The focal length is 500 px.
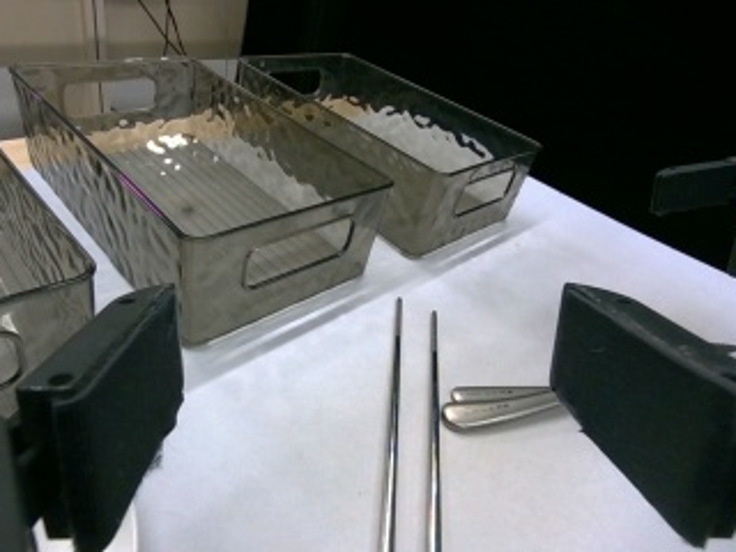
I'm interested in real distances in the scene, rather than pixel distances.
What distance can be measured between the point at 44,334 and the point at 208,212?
0.204 m

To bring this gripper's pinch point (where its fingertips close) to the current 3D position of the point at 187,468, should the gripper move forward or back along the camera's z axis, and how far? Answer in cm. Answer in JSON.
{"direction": "forward", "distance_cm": 10.7}

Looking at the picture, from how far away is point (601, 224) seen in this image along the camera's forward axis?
54.7cm

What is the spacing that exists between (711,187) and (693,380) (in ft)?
0.884

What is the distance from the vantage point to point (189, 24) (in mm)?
1075

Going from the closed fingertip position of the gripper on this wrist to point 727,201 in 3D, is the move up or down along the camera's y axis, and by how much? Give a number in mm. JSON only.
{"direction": "up", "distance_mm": 49}

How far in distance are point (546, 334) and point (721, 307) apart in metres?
0.205

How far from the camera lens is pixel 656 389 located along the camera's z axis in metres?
0.075

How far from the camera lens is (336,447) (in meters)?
0.250

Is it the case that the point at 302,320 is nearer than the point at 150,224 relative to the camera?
No

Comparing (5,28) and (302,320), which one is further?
(5,28)

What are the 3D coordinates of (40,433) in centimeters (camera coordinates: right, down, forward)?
(-4.2, 2.0, 6.0)

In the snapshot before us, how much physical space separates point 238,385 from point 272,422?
0.029 m

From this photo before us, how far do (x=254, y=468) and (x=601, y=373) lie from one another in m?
0.186

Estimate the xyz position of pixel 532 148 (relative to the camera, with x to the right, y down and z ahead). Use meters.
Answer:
(0.145, -0.114, 0.455)

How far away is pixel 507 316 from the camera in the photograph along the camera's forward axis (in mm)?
374

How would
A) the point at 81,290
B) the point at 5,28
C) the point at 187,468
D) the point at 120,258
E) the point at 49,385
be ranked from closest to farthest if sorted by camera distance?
the point at 49,385
the point at 81,290
the point at 187,468
the point at 120,258
the point at 5,28

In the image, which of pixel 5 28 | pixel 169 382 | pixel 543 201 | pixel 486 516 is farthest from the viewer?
pixel 5 28

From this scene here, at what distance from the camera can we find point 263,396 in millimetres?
263

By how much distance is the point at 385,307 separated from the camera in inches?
13.71

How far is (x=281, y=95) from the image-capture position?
0.445 metres

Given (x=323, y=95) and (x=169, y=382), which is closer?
(x=169, y=382)

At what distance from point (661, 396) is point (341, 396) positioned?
0.216 metres

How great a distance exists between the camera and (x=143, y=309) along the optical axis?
3.24 inches

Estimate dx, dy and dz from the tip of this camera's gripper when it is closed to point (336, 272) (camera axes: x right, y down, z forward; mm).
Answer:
(-22, -10, 224)

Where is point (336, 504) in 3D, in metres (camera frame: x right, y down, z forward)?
(-0.014, 0.104, 0.226)

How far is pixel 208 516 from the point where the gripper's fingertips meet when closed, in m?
0.149
